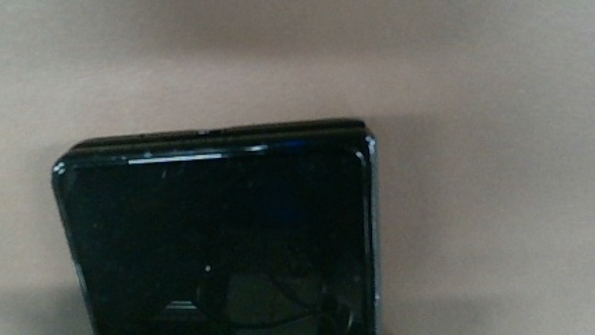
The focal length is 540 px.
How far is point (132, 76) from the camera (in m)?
0.119
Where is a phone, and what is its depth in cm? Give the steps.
Position in the image: (223, 242)
Edge pixels: (90, 316), (377, 307)
Size in pixels = √((377 - 90)² + (316 - 307)²) = 287 px
Physical size ≈ 7.0 cm
Depth = focal length · physical size / size in pixels = 540 · 7.0 / 287 = 13.2 cm
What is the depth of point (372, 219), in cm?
12.0
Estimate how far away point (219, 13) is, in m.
0.113
